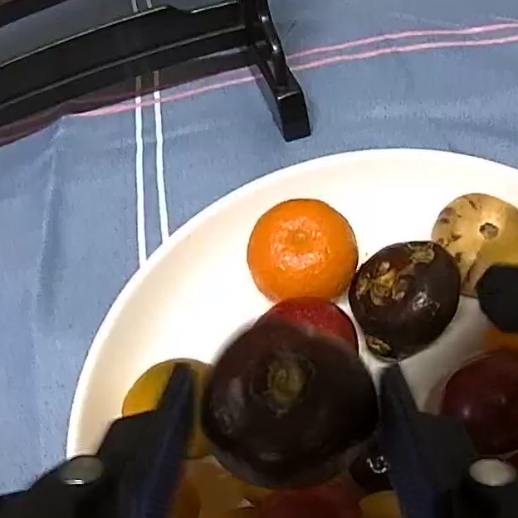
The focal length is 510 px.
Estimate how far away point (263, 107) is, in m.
0.318
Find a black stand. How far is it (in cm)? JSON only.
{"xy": [36, 65], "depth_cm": 28.6}
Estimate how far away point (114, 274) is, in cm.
24.9
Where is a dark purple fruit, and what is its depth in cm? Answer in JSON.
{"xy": [287, 409], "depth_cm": 10.3}
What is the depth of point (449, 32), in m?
0.325
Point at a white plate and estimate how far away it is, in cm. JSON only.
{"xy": [158, 317], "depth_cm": 20.6}
